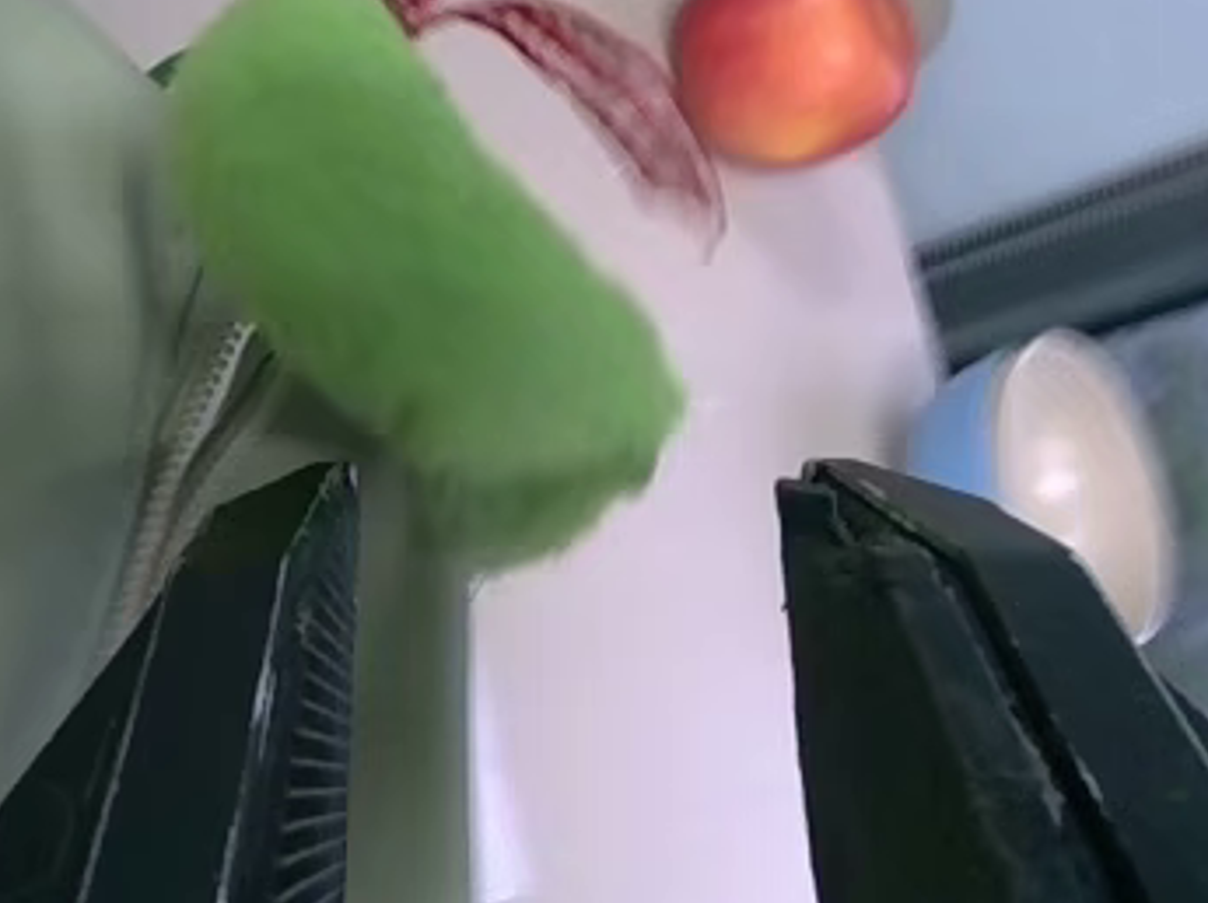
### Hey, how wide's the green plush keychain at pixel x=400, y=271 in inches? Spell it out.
One inch.

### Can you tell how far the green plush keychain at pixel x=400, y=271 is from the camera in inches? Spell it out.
Four inches.

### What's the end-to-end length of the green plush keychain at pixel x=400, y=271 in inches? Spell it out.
Two inches.

